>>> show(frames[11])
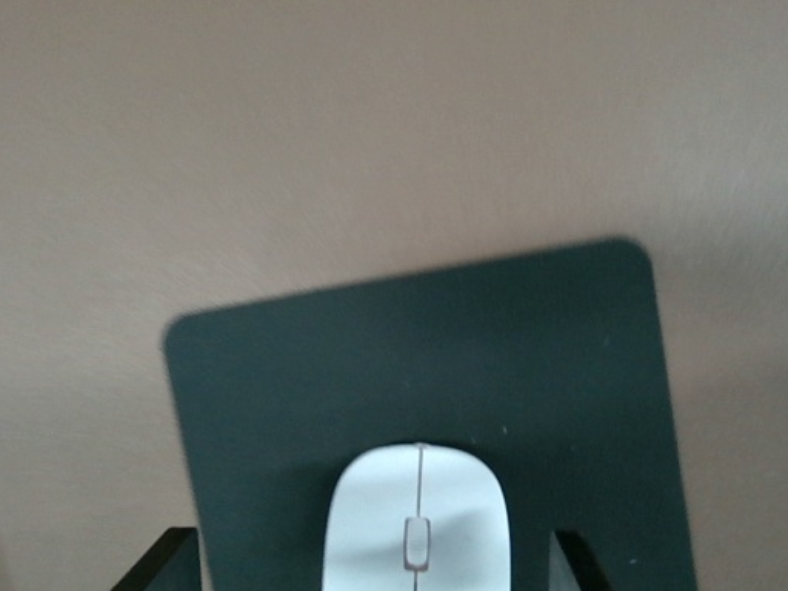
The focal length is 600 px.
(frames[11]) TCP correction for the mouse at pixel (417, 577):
right: 1.2 cm; down: 1.0 cm
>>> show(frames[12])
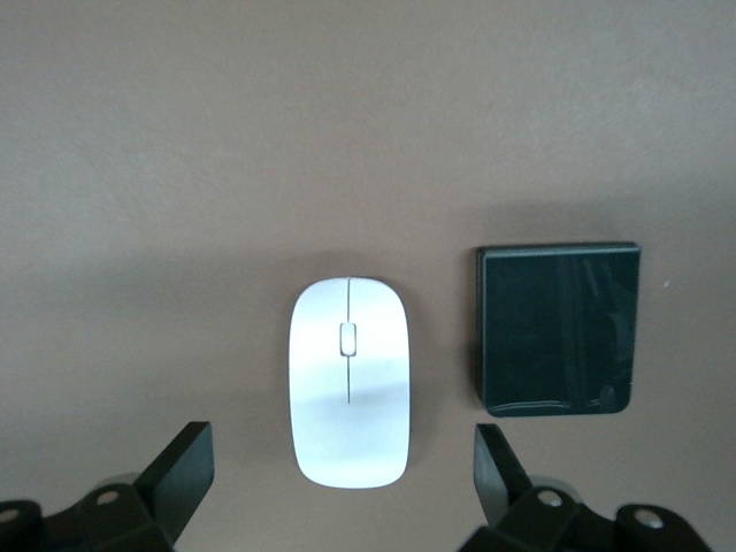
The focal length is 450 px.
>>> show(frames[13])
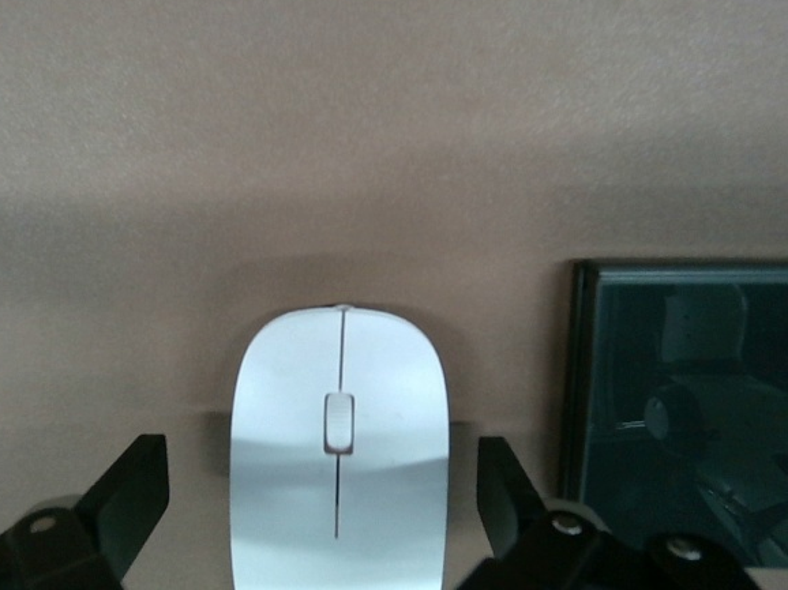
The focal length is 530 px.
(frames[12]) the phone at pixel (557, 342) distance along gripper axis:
5.1 cm
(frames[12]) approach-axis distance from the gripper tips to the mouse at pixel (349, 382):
4.4 cm
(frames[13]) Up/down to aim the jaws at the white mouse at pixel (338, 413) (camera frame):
up
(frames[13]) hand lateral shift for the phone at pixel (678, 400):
right: 9.4 cm
